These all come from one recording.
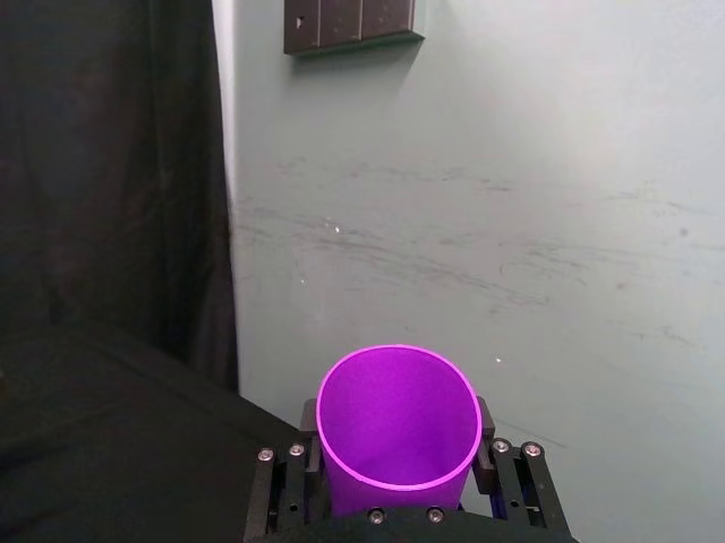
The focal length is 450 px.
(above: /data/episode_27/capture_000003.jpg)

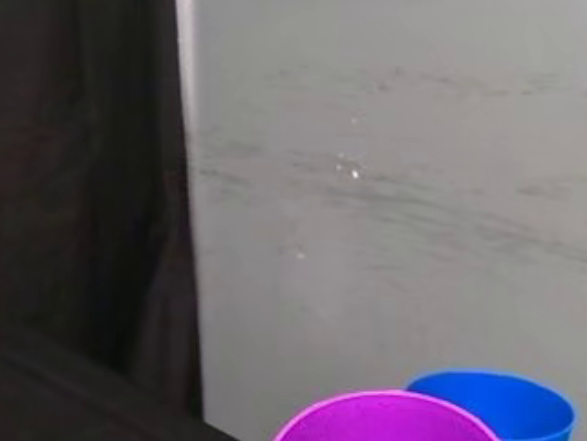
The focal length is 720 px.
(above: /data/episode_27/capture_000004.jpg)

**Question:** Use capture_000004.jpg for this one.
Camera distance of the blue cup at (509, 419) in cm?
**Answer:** 29.1

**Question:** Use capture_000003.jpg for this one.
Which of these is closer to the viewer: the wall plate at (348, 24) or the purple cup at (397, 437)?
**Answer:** purple cup

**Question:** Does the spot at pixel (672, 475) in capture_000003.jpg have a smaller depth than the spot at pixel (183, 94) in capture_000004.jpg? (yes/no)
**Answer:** yes

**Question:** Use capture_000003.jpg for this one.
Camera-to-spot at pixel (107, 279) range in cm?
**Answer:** 81.6

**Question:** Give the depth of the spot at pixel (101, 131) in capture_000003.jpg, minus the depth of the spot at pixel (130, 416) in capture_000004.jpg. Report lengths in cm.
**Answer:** 12.9

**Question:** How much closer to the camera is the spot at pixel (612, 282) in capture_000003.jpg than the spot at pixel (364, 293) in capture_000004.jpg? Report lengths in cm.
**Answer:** 32.0

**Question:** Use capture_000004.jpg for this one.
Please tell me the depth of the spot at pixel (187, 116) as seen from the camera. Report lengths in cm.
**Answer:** 104.1

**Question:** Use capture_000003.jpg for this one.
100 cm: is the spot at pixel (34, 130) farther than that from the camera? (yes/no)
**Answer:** no

